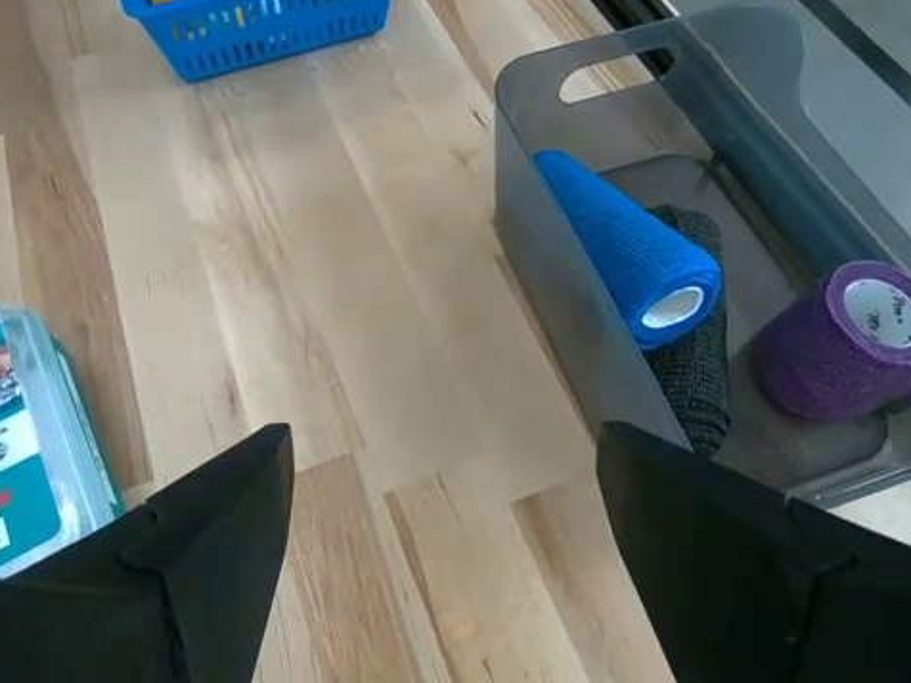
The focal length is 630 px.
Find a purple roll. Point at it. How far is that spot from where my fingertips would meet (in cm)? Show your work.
Where the fingertips would meet: at (460, 448), depth ≈ 10.9 cm
Purple roll: at (852, 339), depth ≈ 22.2 cm
Ahead = object depth - fingertip depth = 22.2 - 10.9 = 11.3 cm
Right of the fingertips ≈ 15.2 cm
Down from the fingertips ≈ -1.9 cm
Total distance = sqrt(ahead^2 + right^2 + down^2) = sqrt(11.3^2 + 15.2^2 + (-1.9)^2) = 19.0 cm
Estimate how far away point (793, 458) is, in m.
0.260
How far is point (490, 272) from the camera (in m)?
0.306
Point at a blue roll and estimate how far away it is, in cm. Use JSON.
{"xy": [624, 243], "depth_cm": 22.6}
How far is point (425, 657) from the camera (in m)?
0.231
